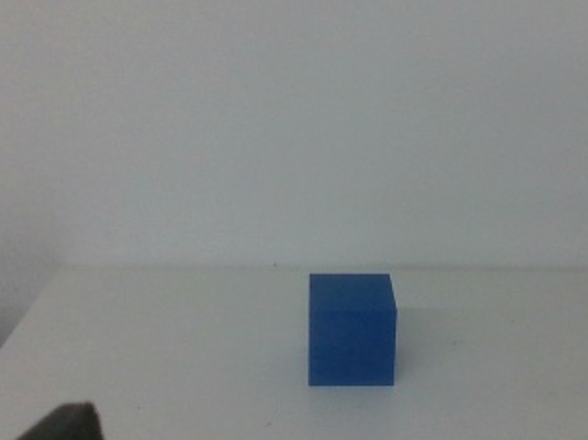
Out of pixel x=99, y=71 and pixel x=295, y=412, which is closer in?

pixel x=295, y=412

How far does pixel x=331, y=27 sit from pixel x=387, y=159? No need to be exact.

I'd say 0.10 metres.

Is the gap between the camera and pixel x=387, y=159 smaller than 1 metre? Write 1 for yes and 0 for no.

1

